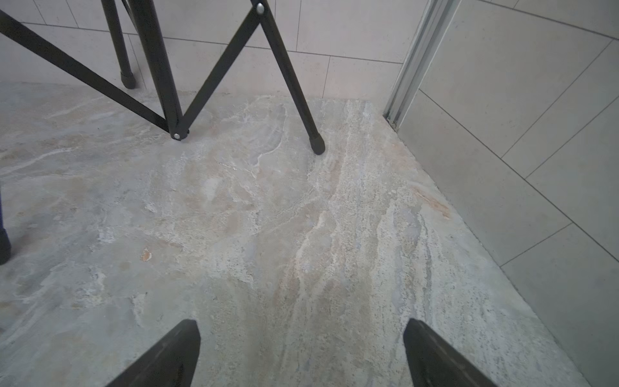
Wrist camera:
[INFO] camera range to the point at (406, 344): 93 mm
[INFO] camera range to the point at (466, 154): 326 mm
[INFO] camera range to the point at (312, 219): 234 mm
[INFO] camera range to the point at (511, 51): 268 mm
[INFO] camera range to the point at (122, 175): 241 mm
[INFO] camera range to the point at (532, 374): 165 mm
